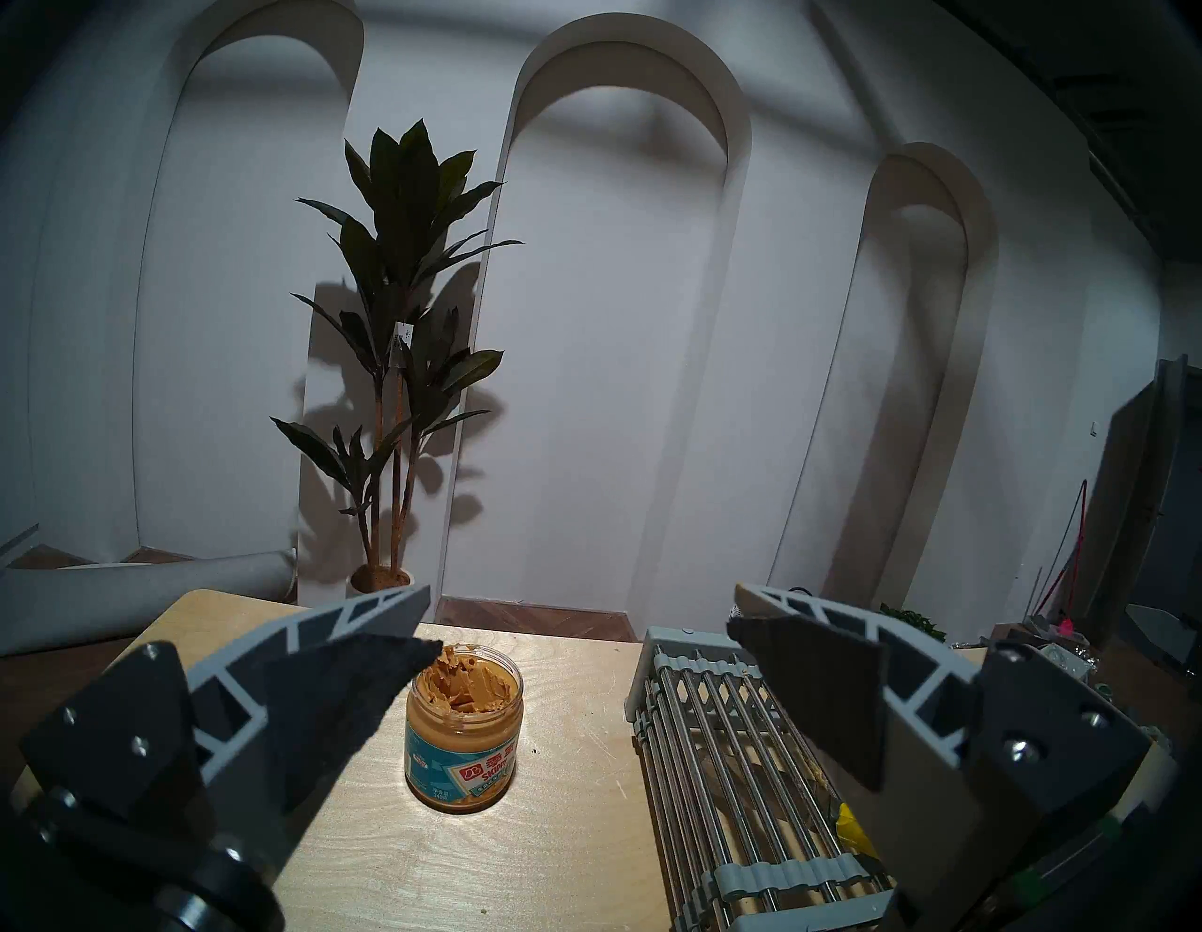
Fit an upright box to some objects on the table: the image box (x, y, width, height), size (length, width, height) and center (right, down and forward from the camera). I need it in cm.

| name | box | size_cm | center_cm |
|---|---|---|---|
| peanut butter jar | [405, 644, 119, 169] | [7.0, 6.8, 8.4] | [-8.9, 17.9, 28.7] |

